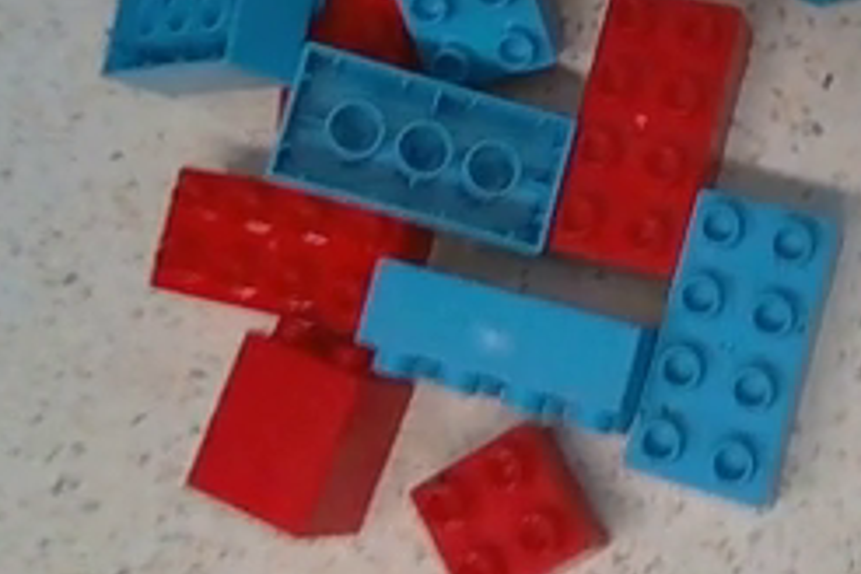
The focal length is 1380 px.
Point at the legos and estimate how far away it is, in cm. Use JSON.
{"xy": [516, 134], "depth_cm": 32.3}
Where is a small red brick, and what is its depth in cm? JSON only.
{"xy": [509, 516], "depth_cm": 30.1}
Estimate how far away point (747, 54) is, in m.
0.323
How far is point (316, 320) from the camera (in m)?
0.323
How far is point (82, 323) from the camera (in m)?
0.361
